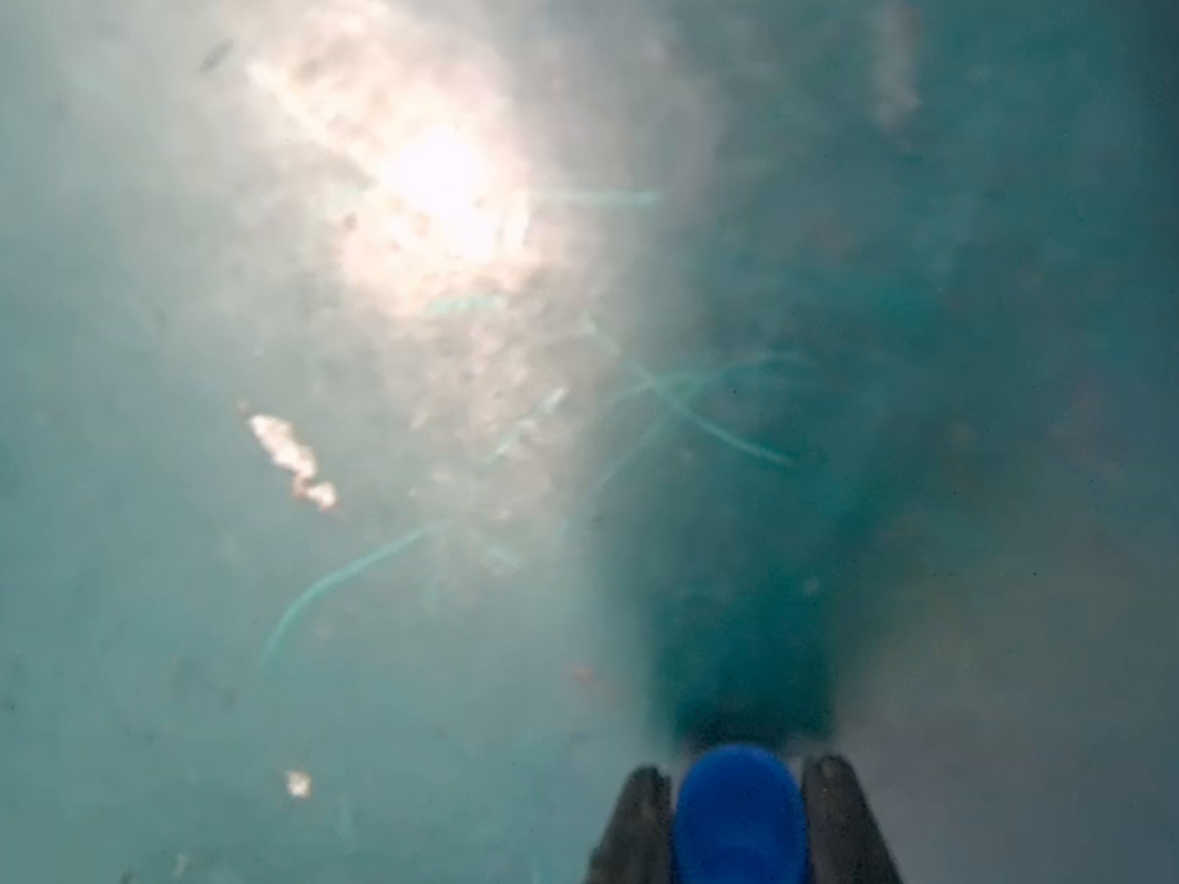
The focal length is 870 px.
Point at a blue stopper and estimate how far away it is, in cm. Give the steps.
Location: (738, 802)
Edge pixels: (675, 876), (805, 874)
Apparent size = √((805 - 675)² + (876 - 874)²) = 130 px
Real size ≈ 1.3 cm
Depth = focal length · real size / apparent size = 870 · 1.3 / 130 = 8.7 cm
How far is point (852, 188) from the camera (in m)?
0.080
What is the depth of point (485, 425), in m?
0.089
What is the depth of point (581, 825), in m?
0.106
